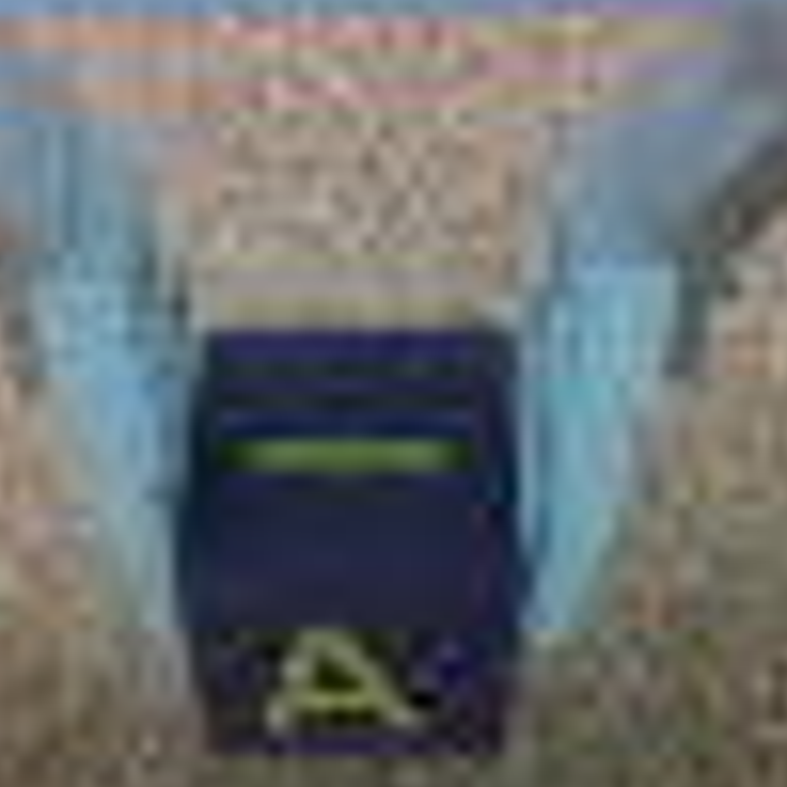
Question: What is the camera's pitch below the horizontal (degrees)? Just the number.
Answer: 51

